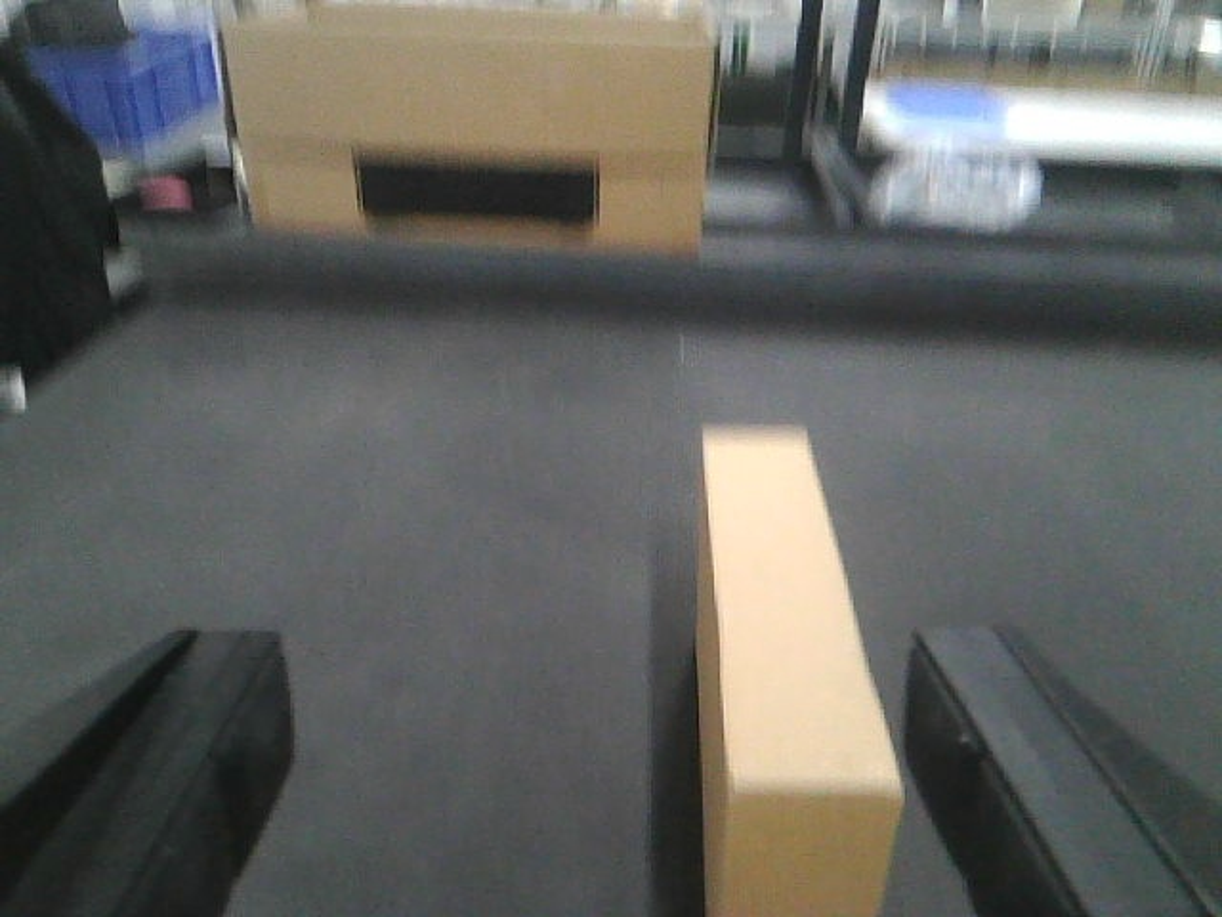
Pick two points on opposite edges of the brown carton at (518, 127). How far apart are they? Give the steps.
Actual size ≈ 45.8 cm
Opposite edges: (236, 117), (707, 134)
Size in the image = sqrt((707 - 236)^2 + (134 - 117)^2) = 471 px
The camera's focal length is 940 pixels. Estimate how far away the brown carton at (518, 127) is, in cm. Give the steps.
Depth = focal length * actual size / size in the image = 940 * 45.8 / 471 = 91.4 cm
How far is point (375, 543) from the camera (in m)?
0.641
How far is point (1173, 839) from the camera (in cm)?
7.6
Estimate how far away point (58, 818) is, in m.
0.079
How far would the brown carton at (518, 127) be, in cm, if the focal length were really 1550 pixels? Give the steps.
Depth = focal length * actual size / size in the image = 1550 * 45.8 / 471 = 150.7 cm
